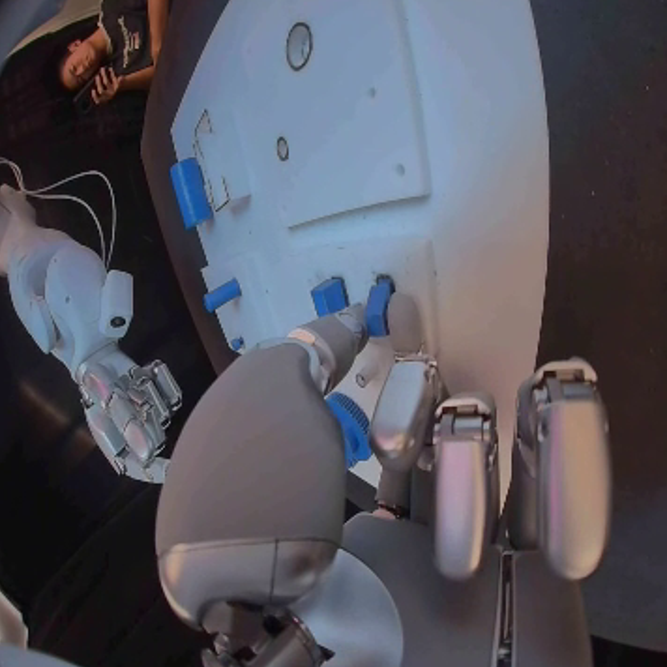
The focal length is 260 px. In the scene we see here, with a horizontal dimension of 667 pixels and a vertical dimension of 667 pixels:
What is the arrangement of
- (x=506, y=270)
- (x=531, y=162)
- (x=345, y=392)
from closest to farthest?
(x=531, y=162)
(x=506, y=270)
(x=345, y=392)

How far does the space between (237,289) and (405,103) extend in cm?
21.7

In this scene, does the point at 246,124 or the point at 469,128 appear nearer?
the point at 469,128

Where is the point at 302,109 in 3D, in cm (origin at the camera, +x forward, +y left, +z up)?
(12.9, 2.1, 10.5)

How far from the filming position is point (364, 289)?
151mm

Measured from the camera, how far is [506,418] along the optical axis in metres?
0.12

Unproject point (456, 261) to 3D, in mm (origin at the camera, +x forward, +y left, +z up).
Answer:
(113, -59, 30)

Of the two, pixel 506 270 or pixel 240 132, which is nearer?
pixel 506 270

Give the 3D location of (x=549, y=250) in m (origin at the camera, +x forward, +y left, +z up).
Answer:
(0.081, -0.090, 0.032)

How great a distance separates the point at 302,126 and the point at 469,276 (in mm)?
115

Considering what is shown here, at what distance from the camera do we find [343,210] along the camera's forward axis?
136 mm

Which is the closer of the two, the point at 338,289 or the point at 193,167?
the point at 338,289

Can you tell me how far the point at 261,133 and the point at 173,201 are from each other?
1.005ft

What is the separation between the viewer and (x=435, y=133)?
3.79 inches

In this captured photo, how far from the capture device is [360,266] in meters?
0.15

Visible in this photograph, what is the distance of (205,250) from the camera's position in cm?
32.4

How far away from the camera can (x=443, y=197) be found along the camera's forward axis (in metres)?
0.11

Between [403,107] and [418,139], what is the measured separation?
0.54 inches

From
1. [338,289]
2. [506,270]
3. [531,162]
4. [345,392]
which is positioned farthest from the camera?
[345,392]

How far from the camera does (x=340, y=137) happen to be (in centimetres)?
12.1

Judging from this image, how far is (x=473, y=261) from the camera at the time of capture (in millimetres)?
107

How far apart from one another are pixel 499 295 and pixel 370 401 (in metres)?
0.12

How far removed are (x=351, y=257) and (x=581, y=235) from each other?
0.393ft
